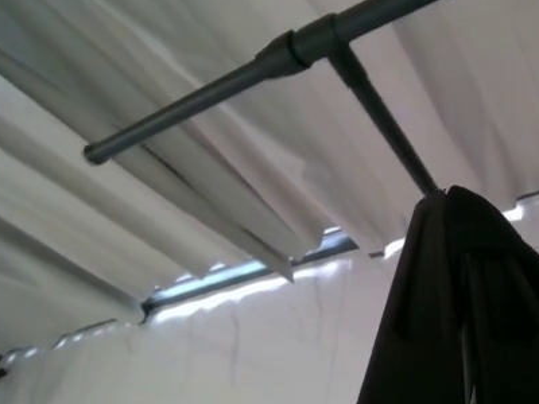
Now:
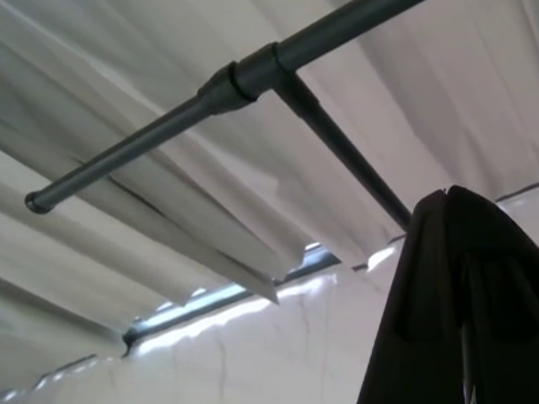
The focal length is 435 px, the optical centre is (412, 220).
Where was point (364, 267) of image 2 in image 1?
[380, 254]
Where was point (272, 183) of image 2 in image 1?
[300, 165]
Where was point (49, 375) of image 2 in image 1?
[69, 335]
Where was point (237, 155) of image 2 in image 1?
[268, 133]
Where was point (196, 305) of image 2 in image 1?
[214, 279]
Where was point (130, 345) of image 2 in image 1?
[147, 313]
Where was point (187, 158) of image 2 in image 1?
[218, 132]
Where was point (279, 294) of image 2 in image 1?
[295, 274]
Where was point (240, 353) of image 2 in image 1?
[253, 329]
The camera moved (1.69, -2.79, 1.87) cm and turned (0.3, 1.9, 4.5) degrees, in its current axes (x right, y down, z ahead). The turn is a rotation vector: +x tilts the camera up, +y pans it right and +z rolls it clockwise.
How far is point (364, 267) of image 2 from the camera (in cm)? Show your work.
Match in image 1: (380, 254)
Lens distortion: small
Without the rotation = (380, 254) rotated by (-0.3, -1.9, -4.5) degrees = (368, 259)
Disparity in y = 259 - 267 = -8 px, too small to triangulate
Depth by eye ≈ 172.8 cm
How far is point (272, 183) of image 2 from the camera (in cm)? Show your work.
Match in image 1: (300, 165)
Lens distortion: small
Without the rotation = (300, 165) rotated by (-0.3, -1.9, -4.5) degrees = (281, 176)
Disparity in x = 281 - 272 = 9 px, too small to triangulate
Depth by eye ≈ 135.7 cm
